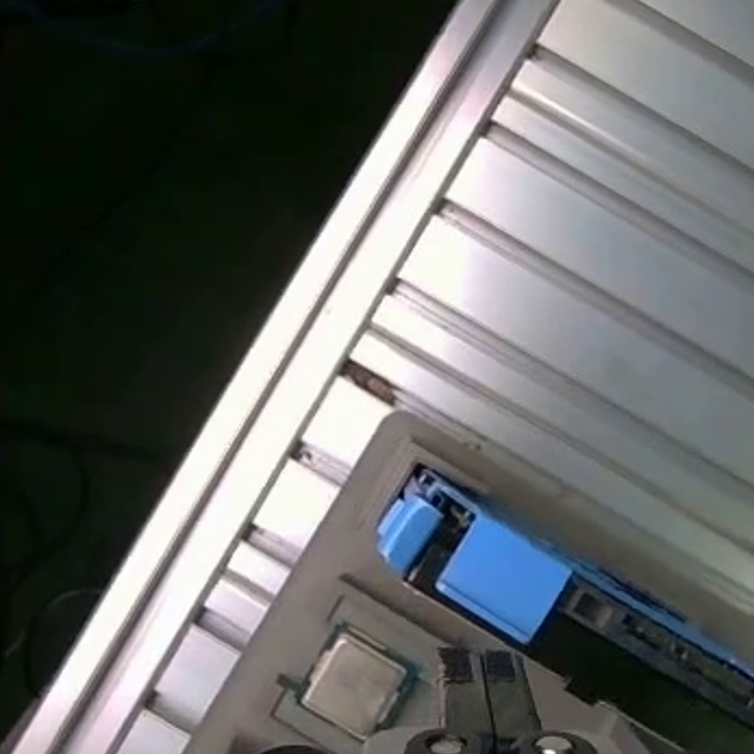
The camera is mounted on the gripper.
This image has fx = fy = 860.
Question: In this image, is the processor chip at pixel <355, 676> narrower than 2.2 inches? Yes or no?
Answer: yes

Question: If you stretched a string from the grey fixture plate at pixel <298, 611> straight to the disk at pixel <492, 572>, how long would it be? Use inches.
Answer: 6.6 inches or so.

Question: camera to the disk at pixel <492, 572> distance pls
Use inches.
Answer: The camera is 7.9 inches from the disk at pixel <492, 572>.

